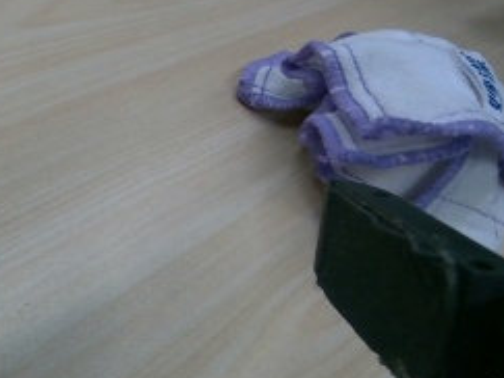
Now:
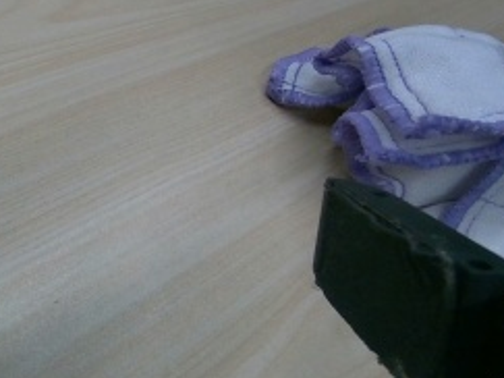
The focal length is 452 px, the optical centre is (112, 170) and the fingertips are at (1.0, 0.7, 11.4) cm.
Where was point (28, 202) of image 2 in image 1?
out of view
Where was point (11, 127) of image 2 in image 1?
out of view
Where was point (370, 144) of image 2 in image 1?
[331, 145]
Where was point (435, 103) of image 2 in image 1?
[392, 105]
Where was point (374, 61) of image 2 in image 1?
[335, 65]
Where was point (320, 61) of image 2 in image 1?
[287, 65]
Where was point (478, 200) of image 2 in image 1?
[435, 198]
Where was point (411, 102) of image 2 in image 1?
[369, 105]
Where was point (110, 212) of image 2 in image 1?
[81, 215]
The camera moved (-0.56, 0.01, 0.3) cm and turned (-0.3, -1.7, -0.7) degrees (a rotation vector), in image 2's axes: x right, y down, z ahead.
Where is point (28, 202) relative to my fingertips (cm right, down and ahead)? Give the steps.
Match in image 1: out of view, so can't triangulate
Depth by eye ≈ 15.4 cm
Right of the camera = (x − centre x) × depth / focal length = (28 − 112) × 15.4 / 452 = -2.9 cm
Down from the camera = (y − centre y) × depth / focal length = (202 − 170) × 15.4 / 452 = 1.1 cm
From the fingertips = (right, down, depth) − fingertips = (-2.9, 1.1, 15.4) − (1.0, 0.7, 11.4) = (-3.9, 0.4, 4.0) cm
Is that point where the fingertips would close? no
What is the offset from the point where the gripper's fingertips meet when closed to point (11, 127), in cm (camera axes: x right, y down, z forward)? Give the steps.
Match in image 1: out of view, so can't triangulate
Depth by eye ≈ 17.3 cm
Right of the camera = (x − centre x) × depth / focal length = (11 − 112) × 17.3 / 452 = -3.9 cm
Down from the camera = (y − centre y) × depth / focal length = (127 − 170) × 17.3 / 452 = -1.6 cm
From the fingertips = (right, down, depth) − fingertips = (-3.9, -1.6, 17.3) − (1.0, 0.7, 11.4) = (-4.9, -2.3, 5.9) cm
Is that point where the fingertips would close? no
